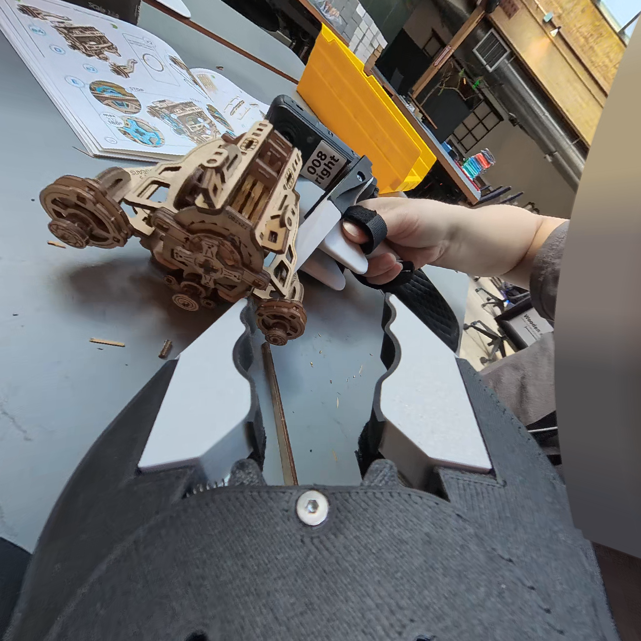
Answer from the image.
* **closest between pixel (363,20) and pixel (503,418):** pixel (503,418)
* **3D dist pixel (363,20) to pixel (82,192):** 3.50 meters
* **pixel (23,434) depth:** 0.09 meters
* **farther-by pixel (266,244) vs pixel (228,453):** 0.04 meters
* **viewer distance to pixel (82,192):** 0.10 meters
* **range to pixel (123,325):** 0.13 meters
